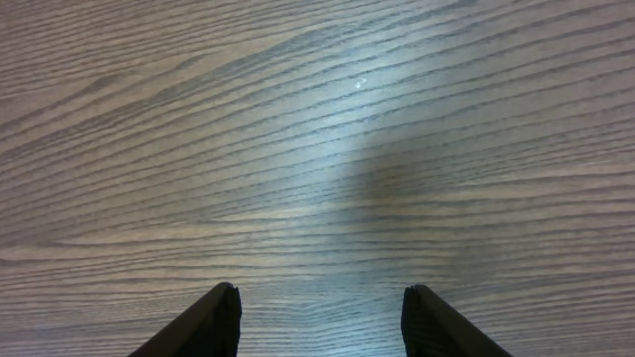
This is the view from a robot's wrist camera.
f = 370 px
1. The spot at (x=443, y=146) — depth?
0.245 m
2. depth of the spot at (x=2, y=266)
0.310 m
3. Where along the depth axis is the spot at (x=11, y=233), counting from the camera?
0.305 m
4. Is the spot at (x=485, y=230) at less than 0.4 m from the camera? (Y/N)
Y
